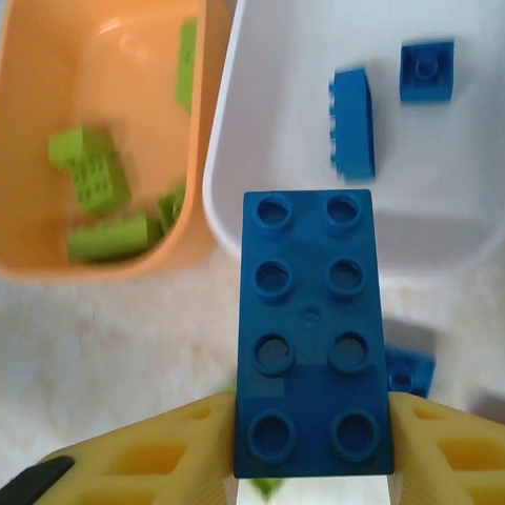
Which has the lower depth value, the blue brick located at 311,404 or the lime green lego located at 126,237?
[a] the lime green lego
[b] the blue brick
[b]
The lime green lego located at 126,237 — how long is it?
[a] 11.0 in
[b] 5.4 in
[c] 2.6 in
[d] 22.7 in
[c]
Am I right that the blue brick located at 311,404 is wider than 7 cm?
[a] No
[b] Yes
[a]
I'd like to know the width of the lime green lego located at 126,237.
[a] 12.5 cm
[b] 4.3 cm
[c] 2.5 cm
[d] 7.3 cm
[c]
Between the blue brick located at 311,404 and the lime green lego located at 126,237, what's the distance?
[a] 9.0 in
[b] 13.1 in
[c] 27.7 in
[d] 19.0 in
[a]
